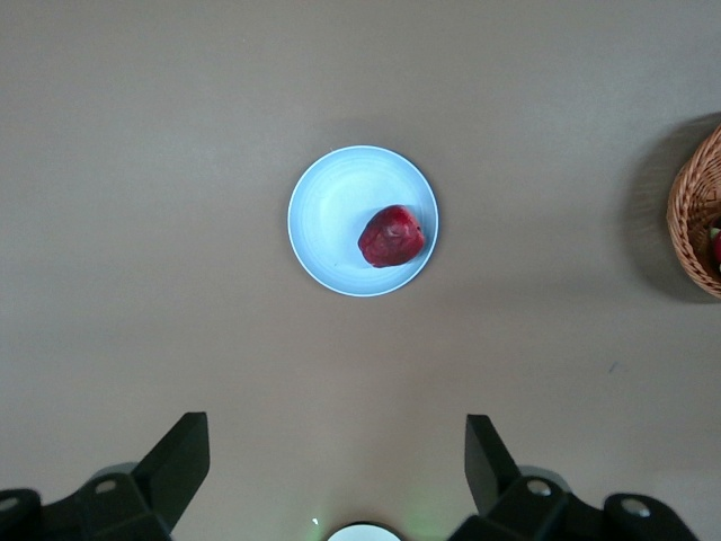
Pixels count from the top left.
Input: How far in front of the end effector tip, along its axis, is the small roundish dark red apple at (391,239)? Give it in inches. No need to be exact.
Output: Approximately 15 in.
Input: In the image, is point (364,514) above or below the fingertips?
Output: Point (364,514) appears below the fingertips in the image.
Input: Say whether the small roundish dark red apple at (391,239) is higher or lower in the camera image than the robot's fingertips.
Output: In the camera image, the small roundish dark red apple at (391,239) appears higher than the robot's fingertips.
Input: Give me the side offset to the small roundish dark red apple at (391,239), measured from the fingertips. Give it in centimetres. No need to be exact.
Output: Probably 4 cm right.
